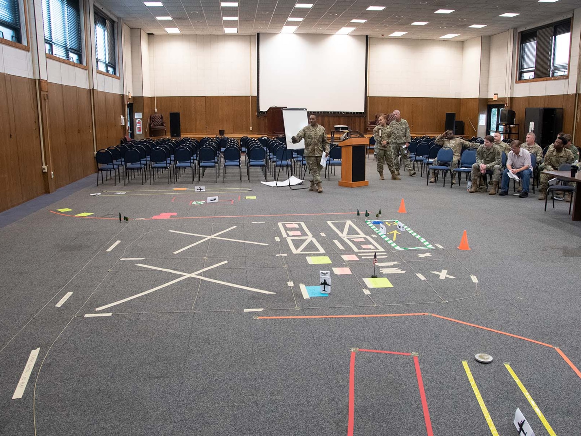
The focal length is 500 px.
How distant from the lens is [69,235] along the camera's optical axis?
289 inches

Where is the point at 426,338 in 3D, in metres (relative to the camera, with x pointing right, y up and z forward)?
(1.07, -0.95, 3.90)

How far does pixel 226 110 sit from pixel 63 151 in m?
12.5

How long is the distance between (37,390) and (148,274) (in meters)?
2.34

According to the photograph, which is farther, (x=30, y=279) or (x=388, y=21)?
(x=388, y=21)

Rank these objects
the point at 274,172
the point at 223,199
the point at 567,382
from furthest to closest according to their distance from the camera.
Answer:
the point at 274,172 → the point at 223,199 → the point at 567,382

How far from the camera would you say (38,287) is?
5.15 metres

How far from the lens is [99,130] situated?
16.4 meters

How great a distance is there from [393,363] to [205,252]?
3449 mm

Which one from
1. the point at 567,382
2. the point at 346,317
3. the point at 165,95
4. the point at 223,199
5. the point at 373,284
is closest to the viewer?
the point at 567,382

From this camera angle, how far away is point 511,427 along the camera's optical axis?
9.12 ft

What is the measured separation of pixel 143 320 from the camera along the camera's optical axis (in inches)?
169

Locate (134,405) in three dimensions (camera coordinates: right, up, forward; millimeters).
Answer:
(-953, -1139, 3051)

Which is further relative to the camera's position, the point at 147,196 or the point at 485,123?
the point at 485,123

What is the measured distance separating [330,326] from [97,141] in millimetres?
13904

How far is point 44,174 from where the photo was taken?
11.5m

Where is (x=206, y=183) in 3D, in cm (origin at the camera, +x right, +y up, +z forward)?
(-214, 88, 1272)

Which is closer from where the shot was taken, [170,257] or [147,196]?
[170,257]

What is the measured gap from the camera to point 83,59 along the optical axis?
15100 millimetres

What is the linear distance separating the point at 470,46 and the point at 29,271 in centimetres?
2382

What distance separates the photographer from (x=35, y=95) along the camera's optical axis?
11.2 m

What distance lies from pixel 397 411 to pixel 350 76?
75.3ft

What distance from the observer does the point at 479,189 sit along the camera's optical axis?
1145cm
